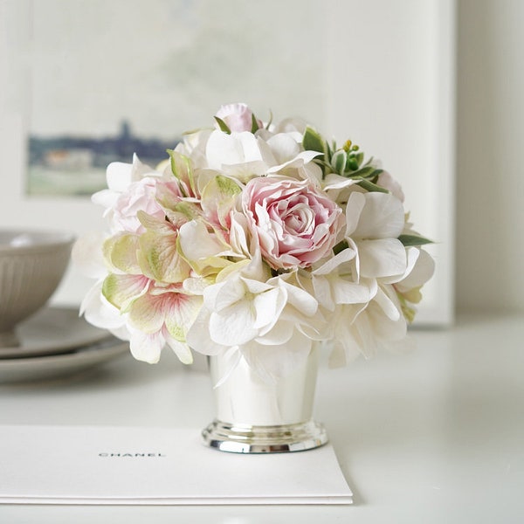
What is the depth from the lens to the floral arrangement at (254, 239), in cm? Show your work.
Edges: (77, 260), (433, 260)
Actual size parallel to the image plane: about 16.4 cm
Apparent size = 433 - 77 = 356 px
Focal length: about 1310 px
Distance from the camera = focal length * actual size / apparent size = 1310 * 16.4 / 356 = 60.3 cm
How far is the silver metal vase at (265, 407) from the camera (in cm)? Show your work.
Edges: (202, 434), (327, 434)
Actual size parallel to the image plane: about 6.1 cm
Apparent size = 327 - 202 = 125 px
Distance from the camera = focal length * actual size / apparent size = 1310 * 6.1 / 125 = 63.9 cm
